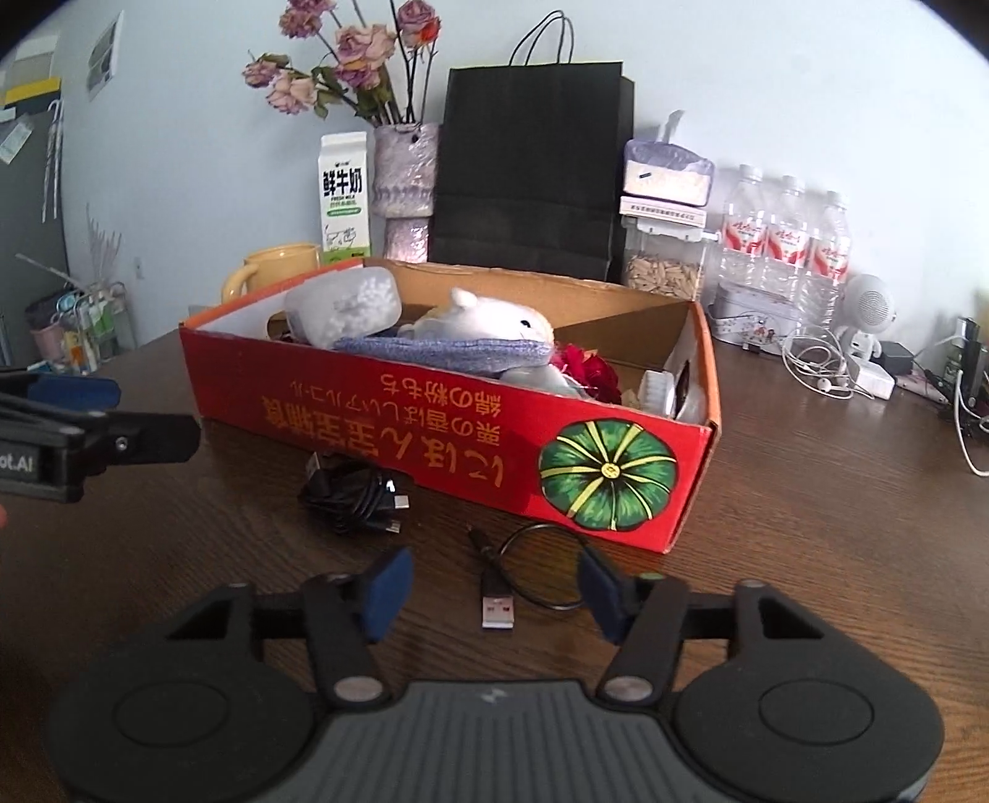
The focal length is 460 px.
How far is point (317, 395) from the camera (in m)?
0.228
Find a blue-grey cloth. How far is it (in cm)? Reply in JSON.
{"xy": [482, 358], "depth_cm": 20.3}
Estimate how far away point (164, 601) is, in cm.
15.8
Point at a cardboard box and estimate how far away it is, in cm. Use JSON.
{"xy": [612, 472], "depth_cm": 18.8}
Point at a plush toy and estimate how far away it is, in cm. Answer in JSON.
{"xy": [471, 316], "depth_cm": 24.3}
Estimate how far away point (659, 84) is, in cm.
45.5
